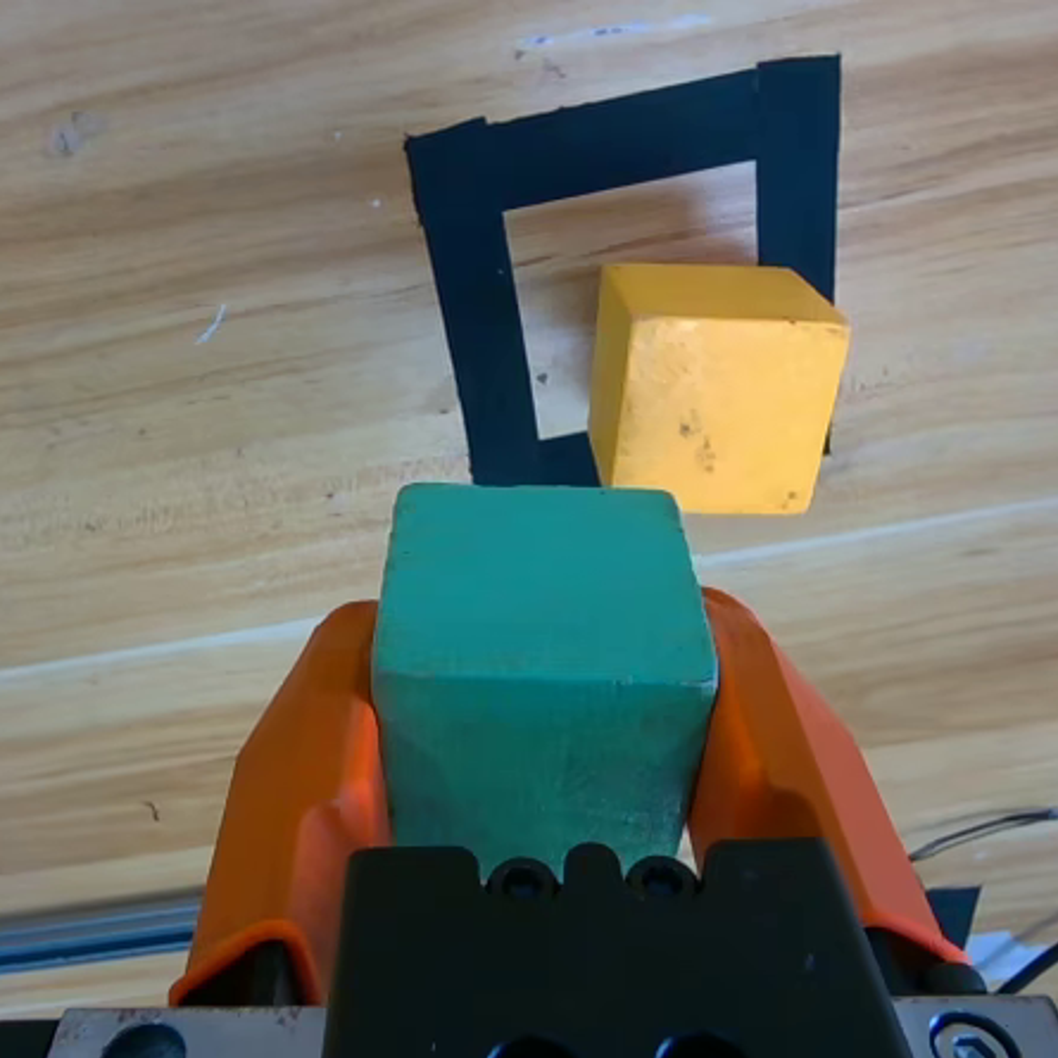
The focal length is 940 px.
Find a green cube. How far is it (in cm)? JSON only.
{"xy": [538, 669], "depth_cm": 11.0}
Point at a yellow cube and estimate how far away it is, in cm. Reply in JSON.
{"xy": [712, 388], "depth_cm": 17.2}
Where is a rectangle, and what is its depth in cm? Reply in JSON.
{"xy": [469, 286], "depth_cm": 24.0}
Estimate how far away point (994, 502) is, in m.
0.277
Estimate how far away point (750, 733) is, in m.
0.105
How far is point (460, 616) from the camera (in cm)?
11.5
